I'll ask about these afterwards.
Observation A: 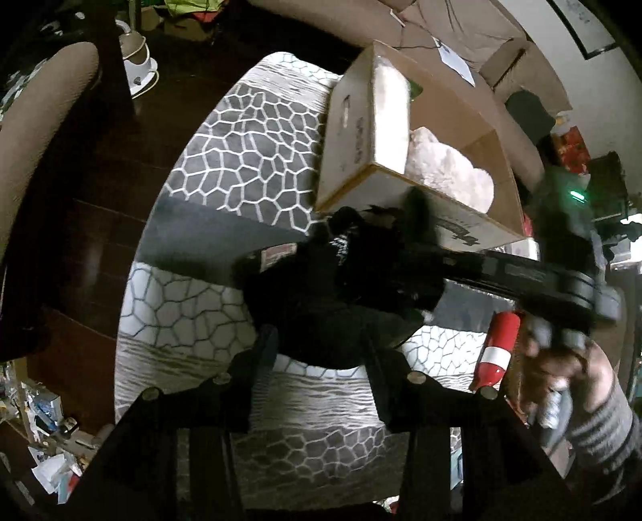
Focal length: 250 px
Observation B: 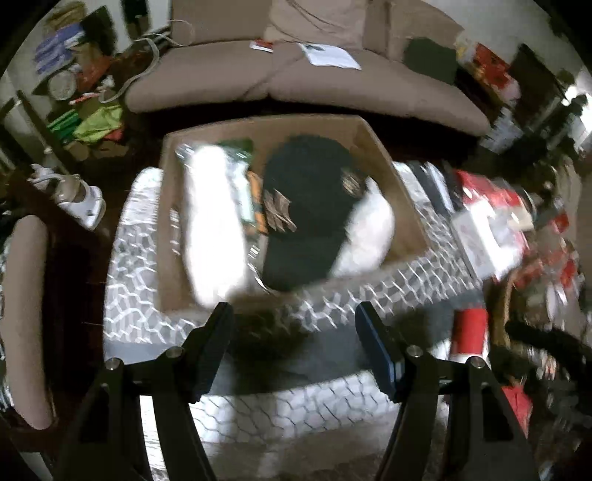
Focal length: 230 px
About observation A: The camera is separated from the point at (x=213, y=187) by 11 inches.
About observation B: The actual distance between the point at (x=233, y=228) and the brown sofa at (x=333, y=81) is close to 30 inches.
